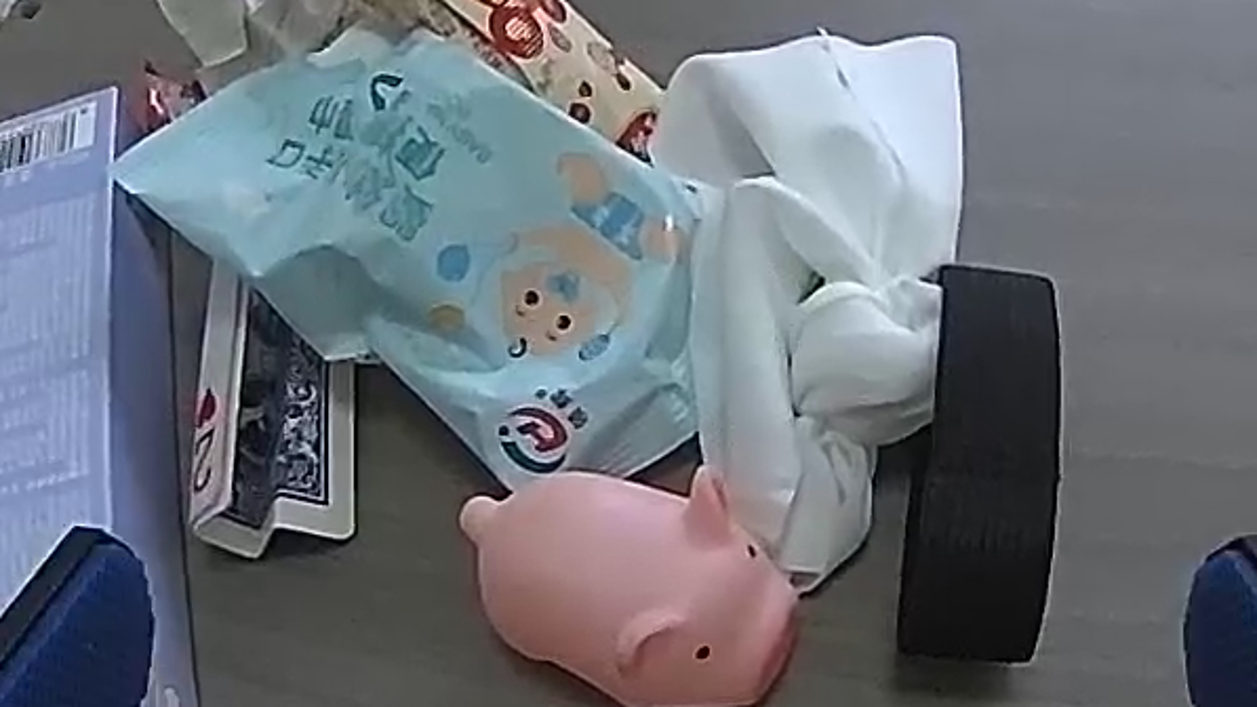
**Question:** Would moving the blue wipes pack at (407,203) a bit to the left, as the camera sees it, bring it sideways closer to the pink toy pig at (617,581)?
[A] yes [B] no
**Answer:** [B]

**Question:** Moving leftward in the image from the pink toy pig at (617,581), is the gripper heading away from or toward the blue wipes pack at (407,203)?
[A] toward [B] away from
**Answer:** [A]

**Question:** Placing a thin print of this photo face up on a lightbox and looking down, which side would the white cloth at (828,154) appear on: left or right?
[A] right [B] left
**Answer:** [A]

